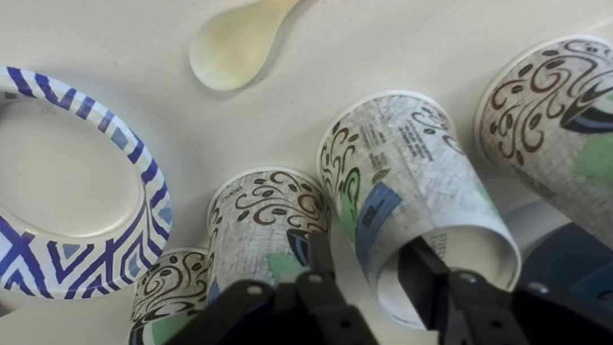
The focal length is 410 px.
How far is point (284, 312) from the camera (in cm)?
11.9
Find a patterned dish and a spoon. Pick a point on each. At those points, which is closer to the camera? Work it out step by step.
Patterned dish: pixel (54, 264), depth ≈ 27.8 cm
Spoon: pixel (230, 48), depth ≈ 21.6 cm
Compare the depths: 21.6 < 27.8
Answer: spoon
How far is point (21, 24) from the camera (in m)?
0.21
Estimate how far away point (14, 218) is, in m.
0.28
